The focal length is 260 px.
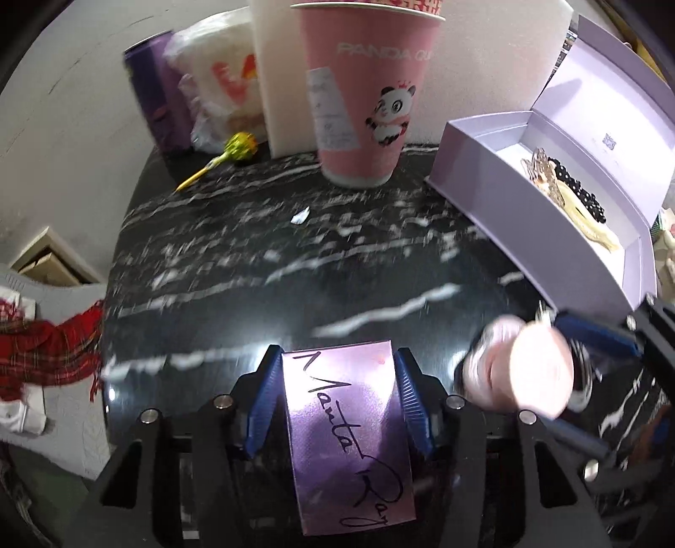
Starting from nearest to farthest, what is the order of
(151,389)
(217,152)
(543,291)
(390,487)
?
(390,487)
(151,389)
(543,291)
(217,152)

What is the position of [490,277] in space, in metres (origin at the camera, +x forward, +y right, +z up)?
(0.151, 0.103, 0.005)

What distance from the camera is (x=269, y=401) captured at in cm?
9.0

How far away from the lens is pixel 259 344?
0.426ft

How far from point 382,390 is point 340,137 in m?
0.144

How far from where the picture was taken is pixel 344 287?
5.75 inches

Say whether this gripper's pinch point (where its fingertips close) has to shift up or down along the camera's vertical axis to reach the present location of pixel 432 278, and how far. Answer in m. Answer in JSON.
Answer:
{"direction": "up", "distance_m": 0.039}

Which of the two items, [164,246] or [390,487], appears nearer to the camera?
[390,487]

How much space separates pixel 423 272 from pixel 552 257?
0.094 m

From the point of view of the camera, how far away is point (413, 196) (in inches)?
7.23

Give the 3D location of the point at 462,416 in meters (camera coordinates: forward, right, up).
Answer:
(0.068, 0.040, -0.042)

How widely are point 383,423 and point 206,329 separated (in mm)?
106

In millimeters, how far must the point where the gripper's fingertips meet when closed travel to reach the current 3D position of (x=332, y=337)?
8

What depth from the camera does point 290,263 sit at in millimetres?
153

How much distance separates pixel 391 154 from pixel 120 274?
0.728 feet

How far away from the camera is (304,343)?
13.1 centimetres

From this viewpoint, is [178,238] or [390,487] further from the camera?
[178,238]

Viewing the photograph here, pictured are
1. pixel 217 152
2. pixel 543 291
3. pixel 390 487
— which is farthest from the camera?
pixel 217 152

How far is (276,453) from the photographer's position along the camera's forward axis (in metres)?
0.104

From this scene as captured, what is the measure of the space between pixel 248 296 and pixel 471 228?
161 mm

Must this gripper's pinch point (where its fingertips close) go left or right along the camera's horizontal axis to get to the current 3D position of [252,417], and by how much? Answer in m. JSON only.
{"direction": "left", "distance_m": 0.027}

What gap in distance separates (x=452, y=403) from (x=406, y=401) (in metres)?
0.023

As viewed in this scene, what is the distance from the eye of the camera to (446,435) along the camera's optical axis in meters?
0.065

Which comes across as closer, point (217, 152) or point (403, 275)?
point (403, 275)

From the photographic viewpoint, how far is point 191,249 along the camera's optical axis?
0.159 m

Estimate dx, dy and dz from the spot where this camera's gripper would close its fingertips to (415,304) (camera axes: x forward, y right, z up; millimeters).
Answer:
(11, 45, 24)

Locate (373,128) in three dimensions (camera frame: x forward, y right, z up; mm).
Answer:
(133, 22, 94)
